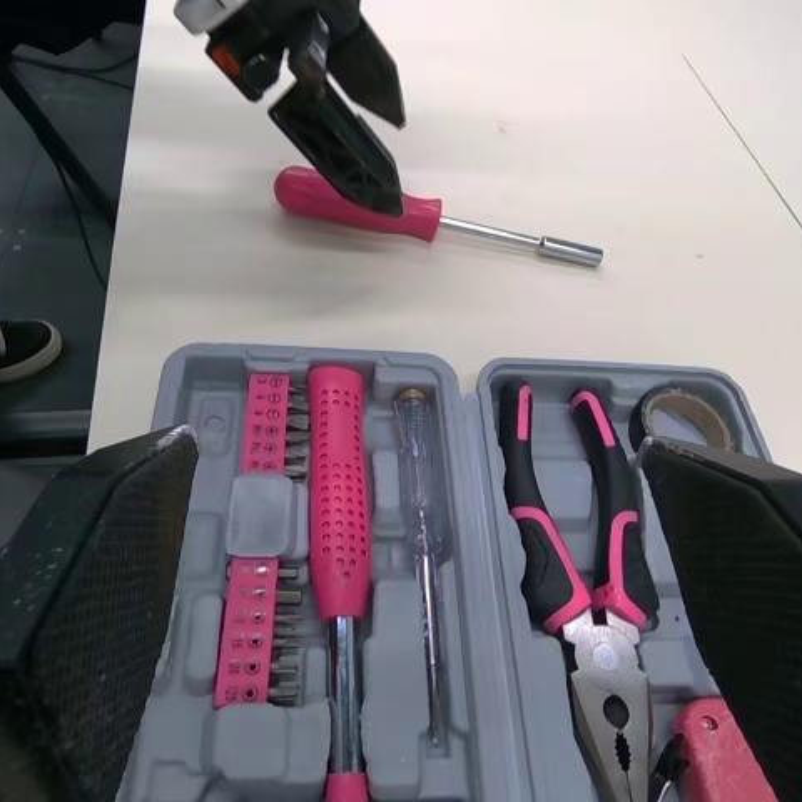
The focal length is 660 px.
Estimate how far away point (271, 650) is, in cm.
21.0
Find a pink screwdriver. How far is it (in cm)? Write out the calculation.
Position in the image: (303, 192)
Edges: (274, 184), (599, 263)
Apparent size = √((599 - 274)² + (263 - 184)²) = 334 px
Actual size ≈ 17.4 cm
Depth = focal length × actual size / apparent size = 660 × 17.4 / 334 = 34.4 cm
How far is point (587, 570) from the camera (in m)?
0.239
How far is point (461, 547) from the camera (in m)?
0.231
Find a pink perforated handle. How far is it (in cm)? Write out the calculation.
Position in the image: (341, 555)
Edges: (310, 493), (366, 492)
Apparent size = √((366 - 310)² + (493 - 492)²) = 56 px
Actual size ≈ 2.0 cm
Depth = focal length × actual size / apparent size = 660 × 2.0 / 56 = 23.6 cm
